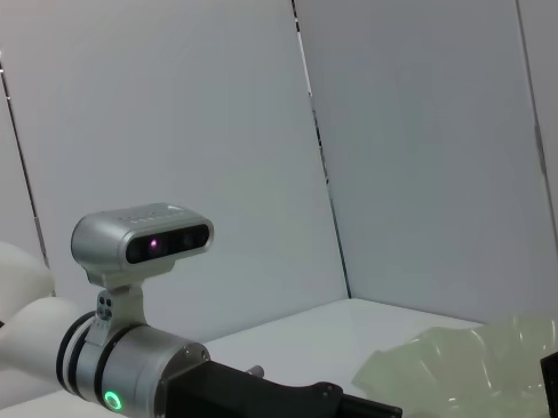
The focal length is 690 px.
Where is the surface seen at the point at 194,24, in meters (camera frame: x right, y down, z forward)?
(-0.115, -0.254, 0.951)

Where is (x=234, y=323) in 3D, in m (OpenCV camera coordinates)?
(-0.062, 0.162, 0.977)

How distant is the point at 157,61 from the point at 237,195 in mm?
214

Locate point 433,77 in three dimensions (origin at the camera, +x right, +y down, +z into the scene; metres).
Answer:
(0.174, -0.149, 0.779)

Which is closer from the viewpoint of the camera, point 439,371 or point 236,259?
point 439,371

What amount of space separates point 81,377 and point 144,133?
53.6 centimetres

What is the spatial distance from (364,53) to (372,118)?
0.084 meters

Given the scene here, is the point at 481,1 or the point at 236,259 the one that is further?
the point at 236,259

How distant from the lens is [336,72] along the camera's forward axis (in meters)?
0.954

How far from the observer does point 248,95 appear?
0.984m

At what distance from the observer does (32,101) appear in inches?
34.07

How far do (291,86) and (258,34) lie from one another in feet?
0.283

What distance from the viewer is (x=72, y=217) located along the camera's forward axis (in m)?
0.886

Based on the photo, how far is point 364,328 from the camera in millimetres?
869

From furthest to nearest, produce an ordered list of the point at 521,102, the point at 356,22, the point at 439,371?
the point at 356,22 → the point at 521,102 → the point at 439,371

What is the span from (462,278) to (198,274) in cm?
35.7

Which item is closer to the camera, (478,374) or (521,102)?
(478,374)

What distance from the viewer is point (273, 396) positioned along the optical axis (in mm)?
388

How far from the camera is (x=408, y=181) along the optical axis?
2.815ft

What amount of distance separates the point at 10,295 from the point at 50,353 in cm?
7.5

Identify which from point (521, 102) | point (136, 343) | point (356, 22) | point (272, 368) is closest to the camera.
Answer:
point (136, 343)

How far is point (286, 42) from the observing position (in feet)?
3.308

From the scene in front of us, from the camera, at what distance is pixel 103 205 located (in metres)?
0.902
